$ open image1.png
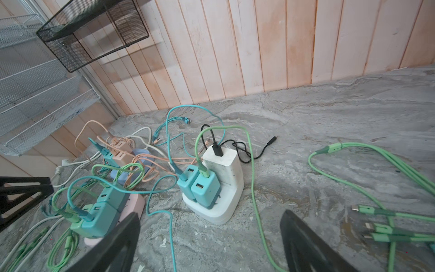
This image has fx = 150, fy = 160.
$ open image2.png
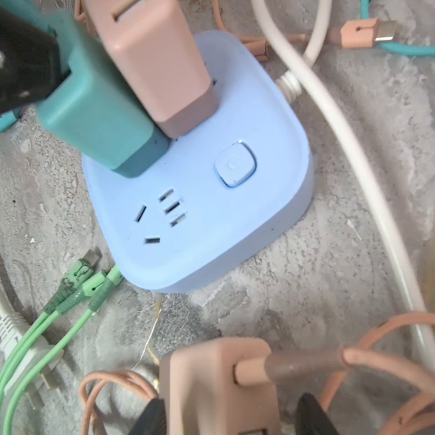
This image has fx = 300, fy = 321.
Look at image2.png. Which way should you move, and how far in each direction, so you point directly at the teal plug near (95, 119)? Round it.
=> Left 2 inches, then up 3 inches.
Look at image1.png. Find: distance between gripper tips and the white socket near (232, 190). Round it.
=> Around 7 inches.
